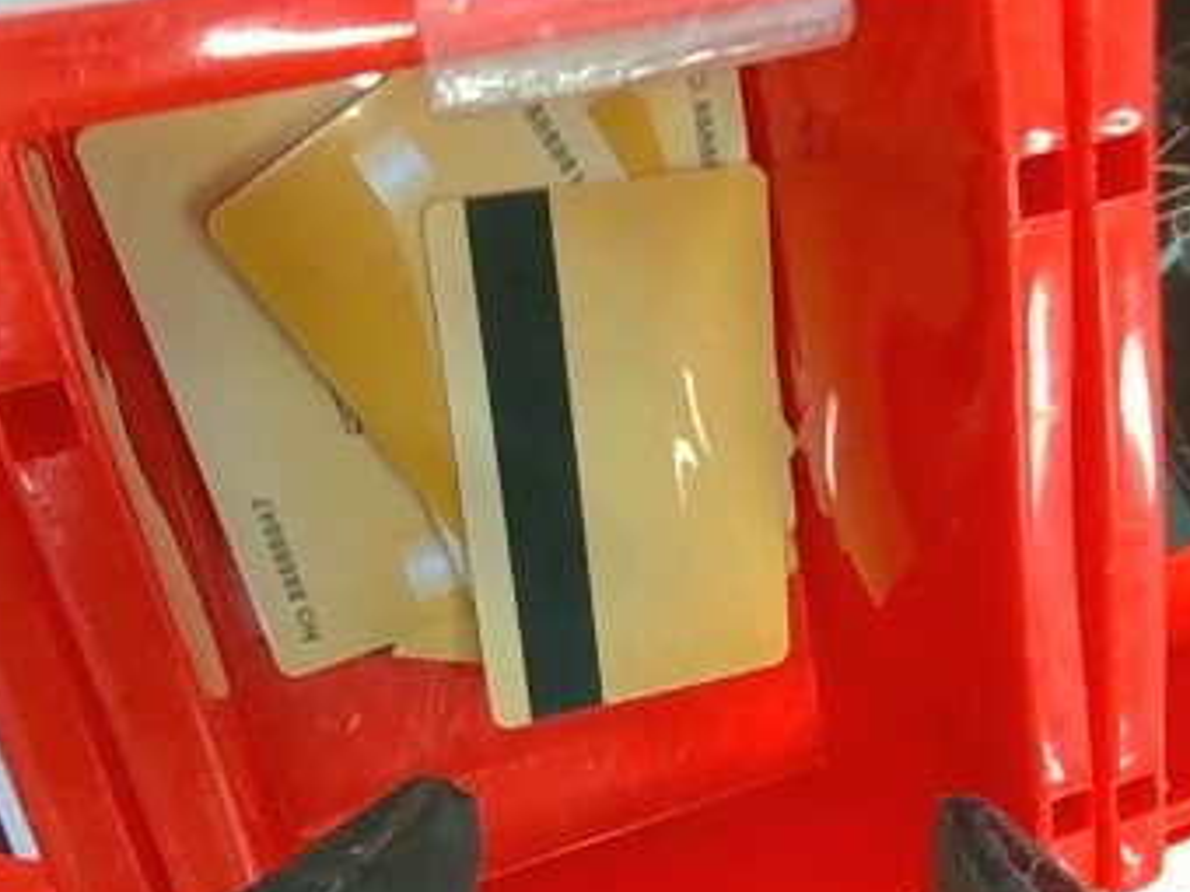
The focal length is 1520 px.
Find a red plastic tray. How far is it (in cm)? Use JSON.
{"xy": [708, 813], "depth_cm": 28.1}
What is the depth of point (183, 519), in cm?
22.8
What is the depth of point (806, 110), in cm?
21.9
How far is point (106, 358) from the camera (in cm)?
21.7
